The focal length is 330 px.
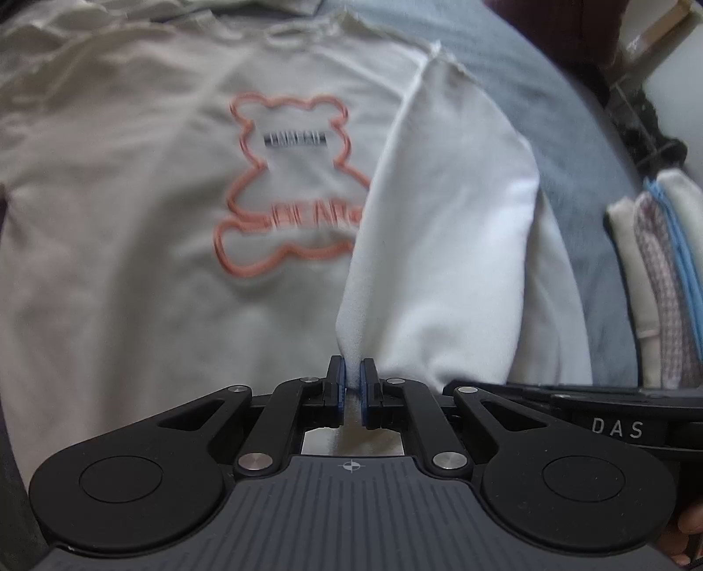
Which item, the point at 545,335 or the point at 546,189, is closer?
the point at 545,335

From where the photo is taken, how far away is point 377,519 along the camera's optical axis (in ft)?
0.149

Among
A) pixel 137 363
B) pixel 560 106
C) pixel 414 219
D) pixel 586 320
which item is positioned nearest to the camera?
pixel 137 363

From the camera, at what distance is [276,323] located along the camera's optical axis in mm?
193

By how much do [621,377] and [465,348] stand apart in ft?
0.938

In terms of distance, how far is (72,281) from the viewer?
6.22 inches

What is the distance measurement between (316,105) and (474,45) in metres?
0.389

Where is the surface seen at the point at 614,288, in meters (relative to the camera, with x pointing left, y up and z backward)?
(-0.333, 0.002, -0.324)

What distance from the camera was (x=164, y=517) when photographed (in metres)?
0.040

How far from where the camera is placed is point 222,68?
0.790ft

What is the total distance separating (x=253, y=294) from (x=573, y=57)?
989 millimetres

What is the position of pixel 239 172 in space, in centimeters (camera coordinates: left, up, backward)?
(8.2, 8.4, -21.3)

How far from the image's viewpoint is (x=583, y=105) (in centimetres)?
53.9

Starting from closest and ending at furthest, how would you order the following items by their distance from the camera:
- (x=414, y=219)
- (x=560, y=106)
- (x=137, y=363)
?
(x=137, y=363), (x=414, y=219), (x=560, y=106)

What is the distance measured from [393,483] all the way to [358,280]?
0.414 feet

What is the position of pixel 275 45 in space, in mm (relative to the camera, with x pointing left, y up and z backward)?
(84, 259, -269)

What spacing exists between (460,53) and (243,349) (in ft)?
1.652

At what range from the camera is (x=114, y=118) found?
0.642ft

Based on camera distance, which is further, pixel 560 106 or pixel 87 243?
pixel 560 106

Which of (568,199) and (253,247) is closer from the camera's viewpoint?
(253,247)

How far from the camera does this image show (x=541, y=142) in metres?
0.378

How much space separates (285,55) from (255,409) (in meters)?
0.332

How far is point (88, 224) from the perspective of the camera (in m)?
0.172
